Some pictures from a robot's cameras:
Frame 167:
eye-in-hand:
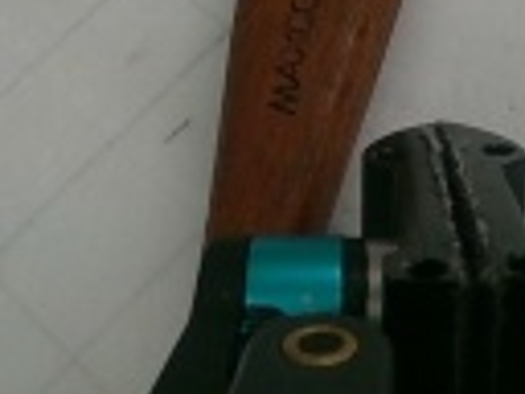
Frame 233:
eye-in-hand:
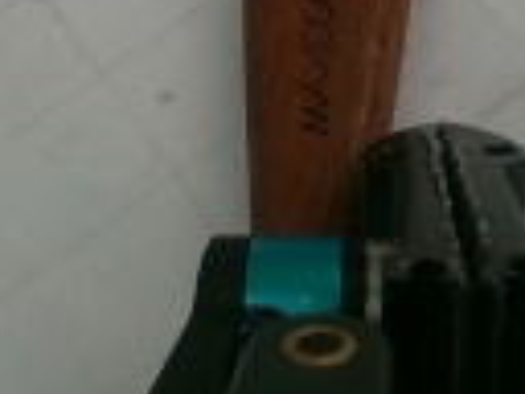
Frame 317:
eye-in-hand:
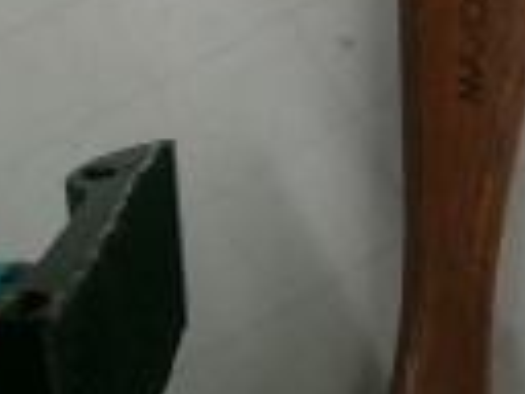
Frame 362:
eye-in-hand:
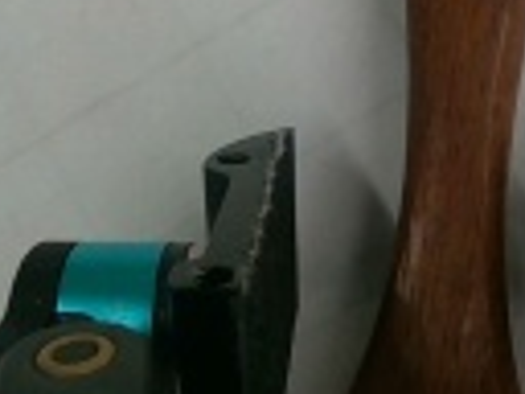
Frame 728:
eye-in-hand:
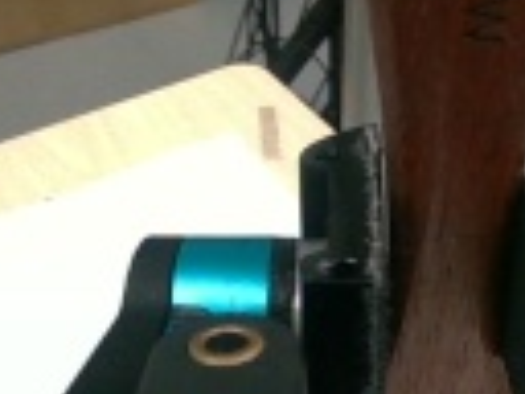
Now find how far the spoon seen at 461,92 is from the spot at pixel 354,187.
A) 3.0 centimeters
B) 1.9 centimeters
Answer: B
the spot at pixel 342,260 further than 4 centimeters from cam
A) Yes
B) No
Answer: A
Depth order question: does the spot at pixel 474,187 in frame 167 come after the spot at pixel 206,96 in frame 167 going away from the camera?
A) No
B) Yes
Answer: A
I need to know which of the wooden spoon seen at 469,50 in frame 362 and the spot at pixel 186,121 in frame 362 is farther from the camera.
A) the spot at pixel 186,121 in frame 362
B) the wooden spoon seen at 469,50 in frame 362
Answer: A
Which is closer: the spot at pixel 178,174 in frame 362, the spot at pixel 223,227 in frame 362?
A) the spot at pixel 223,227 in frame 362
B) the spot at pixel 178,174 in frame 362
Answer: A
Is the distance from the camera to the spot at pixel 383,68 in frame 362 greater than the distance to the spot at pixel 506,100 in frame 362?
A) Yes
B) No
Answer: A
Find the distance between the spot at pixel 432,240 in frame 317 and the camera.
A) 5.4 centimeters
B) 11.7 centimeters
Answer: B
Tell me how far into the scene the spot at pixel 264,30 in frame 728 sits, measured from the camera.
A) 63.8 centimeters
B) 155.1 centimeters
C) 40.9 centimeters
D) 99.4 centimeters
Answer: B
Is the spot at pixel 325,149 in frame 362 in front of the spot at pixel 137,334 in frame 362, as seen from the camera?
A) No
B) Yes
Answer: A
